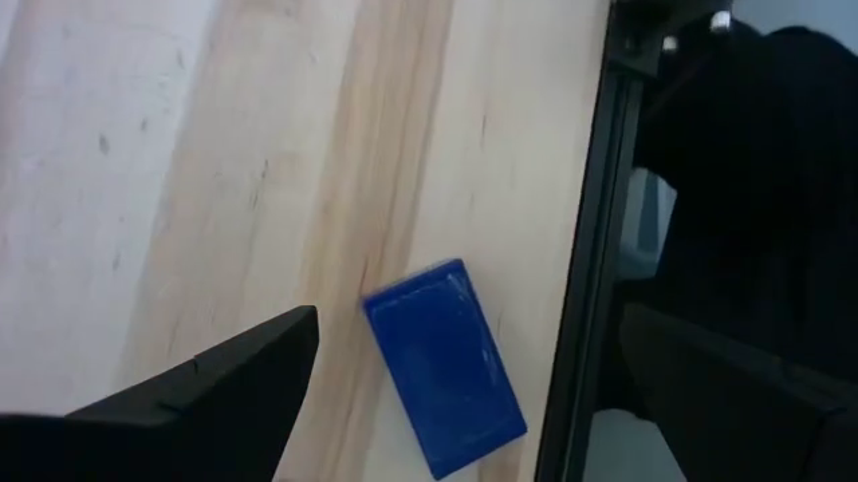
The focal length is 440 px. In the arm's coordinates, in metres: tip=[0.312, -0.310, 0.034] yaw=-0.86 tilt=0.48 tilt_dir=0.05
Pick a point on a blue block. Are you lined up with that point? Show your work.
Blue block: at (424, 313)
Spot straight below the gripper: (438, 308)
Offset right in the image: about -0.004 m
Offset up in the image: about -0.002 m
Image right, in the arm's axes = (cos(yaw), sin(yaw)) = (cos(-0.86), sin(-0.86)) = (0.652, -0.758)
Image up, in the arm's axes = (-sin(yaw), cos(yaw)) = (0.758, 0.652)
Move = offset right * image right + offset up * image up = -0.004 * (0.652, -0.758) + (-0.002) * (0.758, 0.652) = (-0.004, 0.002) m
Target = tip + move = (0.312, -0.310) + (-0.004, 0.002) = (0.308, -0.308) m
Length of the move = sqrt((-0.004)^2 + 0.002^2) = 0.004 m
Lined up (within 0.02 m)? 0.004 < 0.02, so yes
